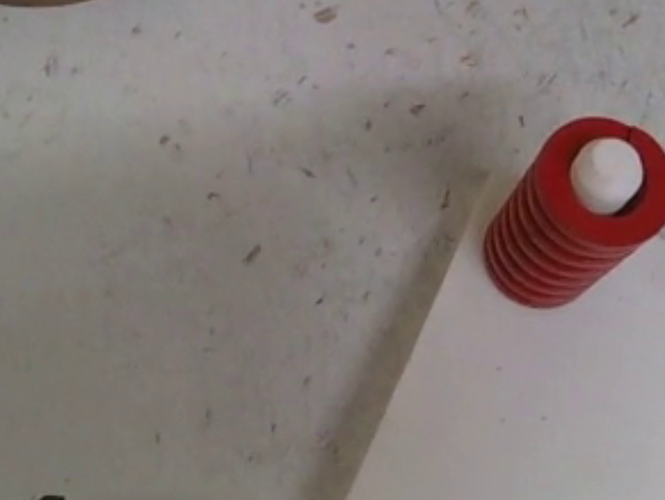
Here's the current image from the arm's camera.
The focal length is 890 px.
Operator: Compute the norm of the vector from point <620, 87> to point <494, 5>. (Unit: cm) Leave out the unit.
Robot: 4.6
Operator: From point <227, 3>, how far is point <21, 202> (cm)? Leave out the unit.
Robot: 8.2
Operator: Please tell me the depth of point <227, 3> as seen from the camera. (Unit: cm) Leave out the unit.
Robot: 26.6
Operator: how far away is point <245, 281> from the camera in this shot
(Unit: cm) Leave out the unit.
Robot: 23.8
Operator: Report the depth value at point <620, 87>. (Unit: cm) Leave out the unit.
Robot: 26.2
